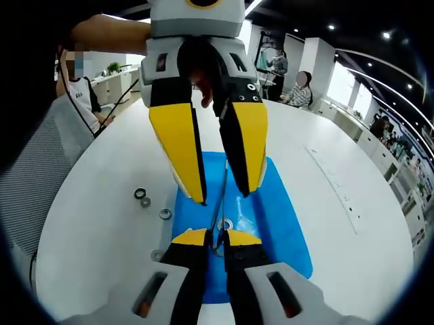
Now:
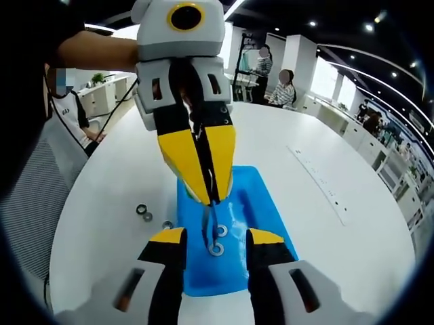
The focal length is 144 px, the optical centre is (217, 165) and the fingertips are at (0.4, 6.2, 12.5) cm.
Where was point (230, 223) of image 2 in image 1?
[236, 218]
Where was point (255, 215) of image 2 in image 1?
[266, 211]
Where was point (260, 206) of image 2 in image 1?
[273, 202]
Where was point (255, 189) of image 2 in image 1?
[269, 183]
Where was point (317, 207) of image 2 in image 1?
[331, 211]
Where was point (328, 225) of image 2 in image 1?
[341, 231]
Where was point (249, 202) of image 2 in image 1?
[259, 196]
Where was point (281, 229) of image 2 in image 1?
[295, 227]
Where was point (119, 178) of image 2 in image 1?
[123, 160]
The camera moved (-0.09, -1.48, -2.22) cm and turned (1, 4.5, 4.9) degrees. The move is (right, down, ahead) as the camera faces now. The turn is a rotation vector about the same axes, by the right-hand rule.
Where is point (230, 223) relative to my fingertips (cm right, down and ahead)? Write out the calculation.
Same point in image 1: (236, 218)
Lens distortion: small
With the camera's turn undone = (236, 218) rotated by (-1, -4.5, -4.9) degrees = (229, 219)
Parallax in y = 219 - 223 = -4 px, too small to triangulate
Depth by eye ~ 19.9 cm
Right of the camera ~ 1.8 cm
Down from the camera ~ 8.5 cm
Offset = (right, down, depth) - fingertips = (1.8, 8.5, 19.9) - (0.4, 6.2, 12.5) = (1.4, 2.3, 7.4) cm
Between the fingers? no
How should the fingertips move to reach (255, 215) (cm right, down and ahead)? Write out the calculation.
Same point in image 1: (266, 211)
Lens distortion: small
With the camera's turn undone = (266, 211) rotated by (-1, -4.5, -4.9) degrees = (258, 209)
Parallax in y = 209 - 215 = -6 px, too small to triangulate
Depth by eye ~ 20.3 cm
Right of the camera ~ 5.8 cm
Down from the camera ~ 7.6 cm
Offset = (right, down, depth) - fingertips = (5.8, 7.6, 20.3) - (0.4, 6.2, 12.5) = (5.4, 1.4, 7.8) cm
Between the fingers? no
